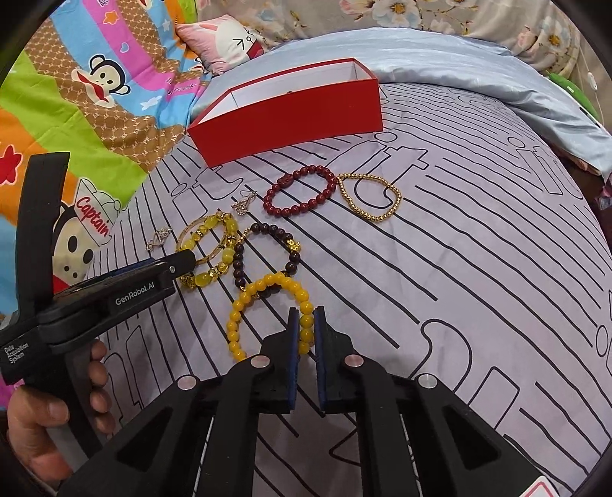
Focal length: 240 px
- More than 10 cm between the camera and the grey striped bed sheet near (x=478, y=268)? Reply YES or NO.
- YES.
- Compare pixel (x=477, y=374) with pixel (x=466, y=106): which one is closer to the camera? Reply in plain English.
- Between pixel (x=477, y=374) and pixel (x=466, y=106), the one that comes first in depth is pixel (x=477, y=374).
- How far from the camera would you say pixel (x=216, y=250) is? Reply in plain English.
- From the lens, pixel (x=216, y=250) is about 19.6 cm away.
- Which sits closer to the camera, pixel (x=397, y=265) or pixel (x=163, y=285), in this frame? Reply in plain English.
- Between pixel (x=163, y=285) and pixel (x=397, y=265), the nearer to the camera turns out to be pixel (x=163, y=285).
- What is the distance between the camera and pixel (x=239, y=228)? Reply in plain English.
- Pixel (x=239, y=228) is at a depth of 20.3 cm.
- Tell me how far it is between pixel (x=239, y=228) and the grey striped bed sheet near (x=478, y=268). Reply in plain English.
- The actual distance between pixel (x=239, y=228) and the grey striped bed sheet near (x=478, y=268) is close to 19.2 cm.
